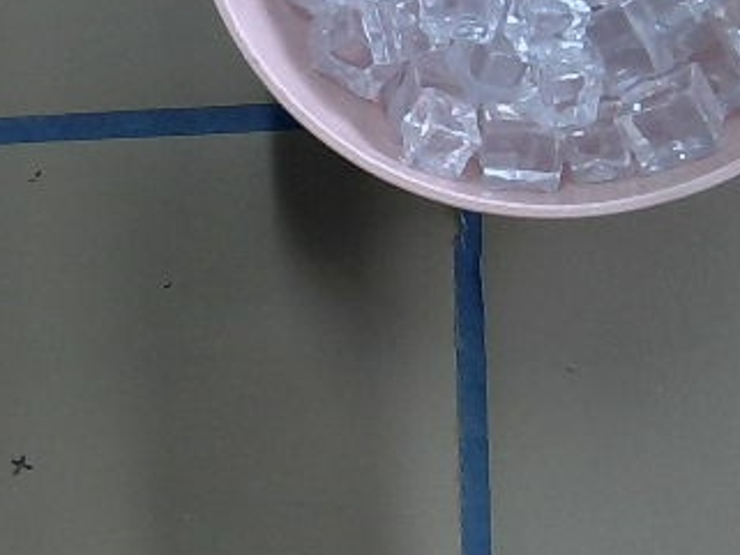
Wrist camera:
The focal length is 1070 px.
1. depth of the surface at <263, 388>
~38.7 centimetres.
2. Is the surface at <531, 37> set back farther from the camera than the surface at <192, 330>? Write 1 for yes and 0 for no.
0
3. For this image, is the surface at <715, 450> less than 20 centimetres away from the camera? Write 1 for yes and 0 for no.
0
